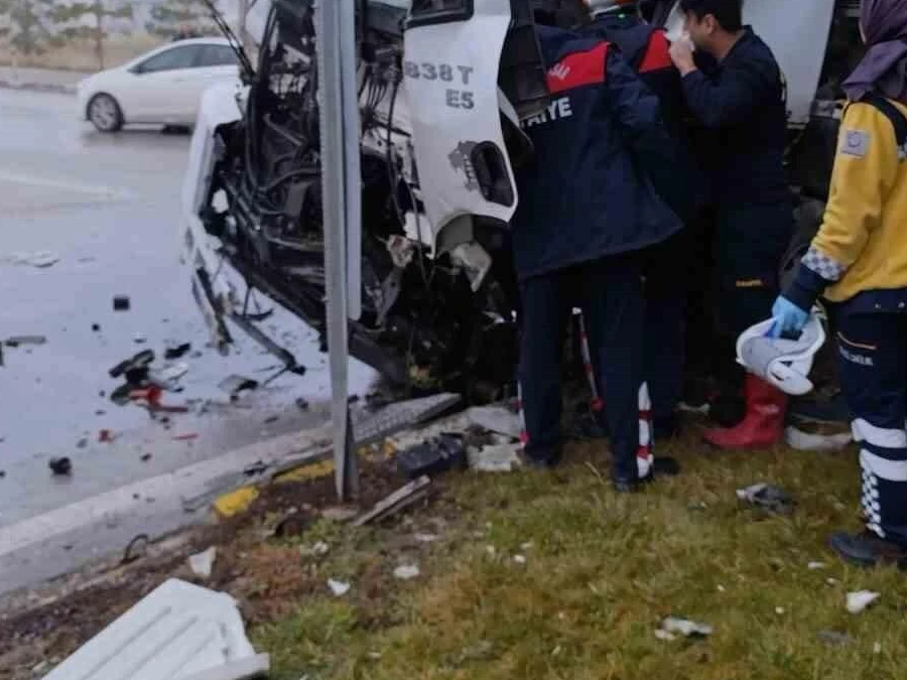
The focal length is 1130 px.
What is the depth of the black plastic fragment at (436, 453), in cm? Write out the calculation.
Edge pixels: (397, 468), (466, 445)
Physical size ≈ 27.4 cm
Size in the image = √((466 − 397)² + (468 − 445)²) = 73 px
Depth = focal length × physical size ÷ size in the image = 1130 × 27.4 ÷ 73 = 424.1 cm
